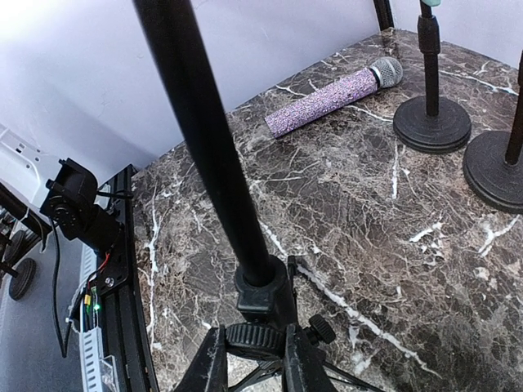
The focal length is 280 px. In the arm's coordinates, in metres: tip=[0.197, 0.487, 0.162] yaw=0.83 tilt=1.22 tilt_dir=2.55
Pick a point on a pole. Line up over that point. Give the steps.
Pole: pixel (167, 20)
Where the gripper would land: (254, 338)
Error right in the image ≈ 0.021 m (measured parallel to the ground, though from here the point appears left of the landing spot)
Error up in the image ≈ 0.026 m
Image right, in the arm's axes = (cos(yaw), sin(yaw)) = (cos(0.83), sin(0.83)) = (0.675, 0.738)
Image up, in the arm's axes = (-sin(yaw), cos(yaw)) = (-0.738, 0.675)
Move = error right × image right + error up × image up = 0.021 × (0.675, 0.738) + 0.026 × (-0.738, 0.675) = (-0.005, 0.033) m
Target = tip + move = (0.197, 0.487) + (-0.005, 0.033) = (0.192, 0.520) m
Distance to move = √((-0.005)² + 0.033²) = 0.033 m
Lined up to begin with (within 0.02 m)? 0.033 ≥ 0.02, so no
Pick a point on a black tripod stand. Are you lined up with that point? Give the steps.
Black tripod stand: pixel (271, 339)
Where the gripper would land: (254, 338)
Error right in the image ≈ 0.010 m
Error up in the image ≈ -0.003 m
Image right, in the arm's axes = (cos(yaw), sin(yaw)) = (cos(0.83), sin(0.83)) = (0.675, 0.738)
Image up, in the arm's axes = (-sin(yaw), cos(yaw)) = (-0.738, 0.675)
Move = error right × image right + error up × image up = 0.010 × (0.675, 0.738) + (-0.003) × (-0.738, 0.675) = (0.009, 0.005) m
Target = tip + move = (0.197, 0.487) + (0.009, 0.005) = (0.206, 0.492) m
Distance to move = √(0.009² + 0.005²) = 0.010 m
Lined up (within 0.02 m)? 0.010 < 0.02, so yes
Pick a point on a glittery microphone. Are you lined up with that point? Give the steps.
Glittery microphone: pixel (386, 71)
Where the gripper would land: (254, 338)
Error right in the image ≈ 0.173 m
Error up in the image ≈ 0.362 m
Image right, in the arm's axes = (cos(yaw), sin(yaw)) = (cos(0.83), sin(0.83)) = (0.675, 0.738)
Image up, in the arm's axes = (-sin(yaw), cos(yaw)) = (-0.738, 0.675)
Move = error right × image right + error up × image up = 0.173 × (0.675, 0.738) + 0.362 × (-0.738, 0.675) = (-0.150, 0.372) m
Target = tip + move = (0.197, 0.487) + (-0.150, 0.372) = (0.047, 0.859) m
Distance to move = √((-0.150)² + 0.372²) = 0.401 m
Lined up (within 0.02 m)? 0.401 ≥ 0.02, so no
